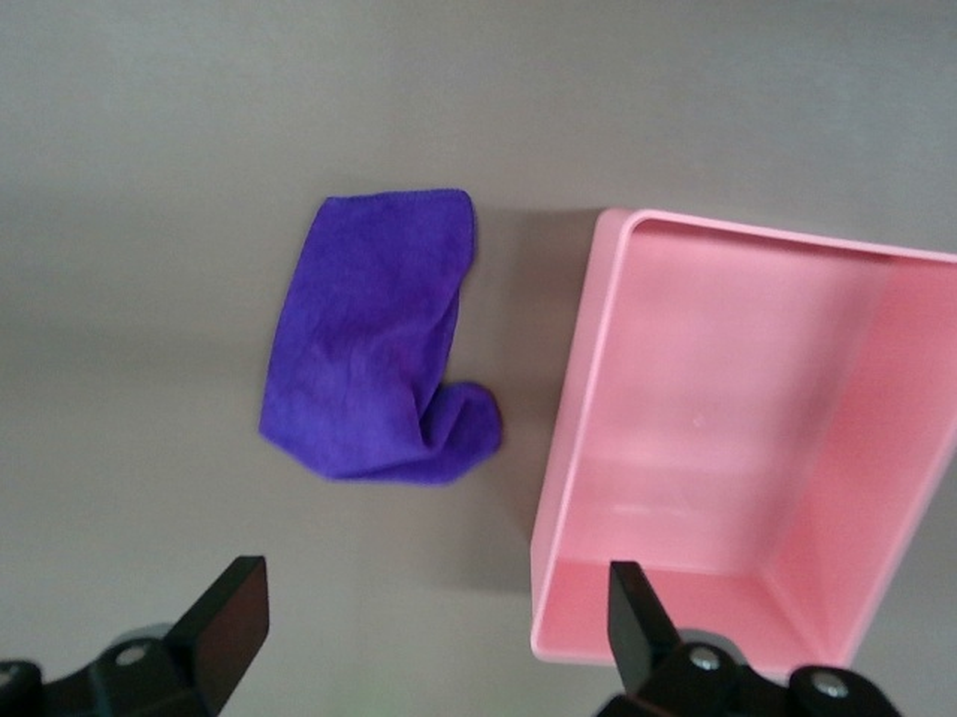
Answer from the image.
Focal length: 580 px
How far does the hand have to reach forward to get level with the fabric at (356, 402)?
~0.261 m.
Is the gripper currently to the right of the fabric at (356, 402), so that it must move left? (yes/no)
Yes.
